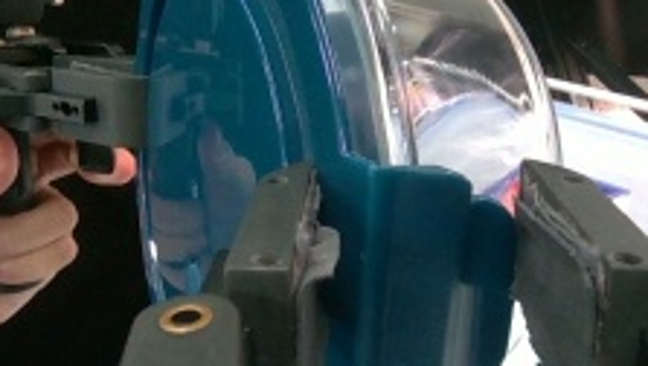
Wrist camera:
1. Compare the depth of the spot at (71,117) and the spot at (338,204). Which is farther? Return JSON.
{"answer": "spot at (71,117)"}
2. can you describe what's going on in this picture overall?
a shiny blue plastic object with a clear, curved see-through part fills the middle of the view, with dark grey gripper jaws in front of it. on the left, a hand is holding a dark grey device that reaches toward the blue object. the background is mostly dark, with some pale, blurry stuff behind the clear part.
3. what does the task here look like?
it looks like grippers are being used to handle a blue and clear plastic object.
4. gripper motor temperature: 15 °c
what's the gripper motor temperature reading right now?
the gripper motor is reading 15 °c.
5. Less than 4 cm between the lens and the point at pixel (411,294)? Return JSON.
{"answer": false}
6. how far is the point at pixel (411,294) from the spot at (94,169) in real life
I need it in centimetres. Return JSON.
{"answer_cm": 21.9}
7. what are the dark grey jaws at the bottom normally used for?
they're used for gripping and holding things.
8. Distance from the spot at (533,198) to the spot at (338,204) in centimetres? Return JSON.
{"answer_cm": 2.9}
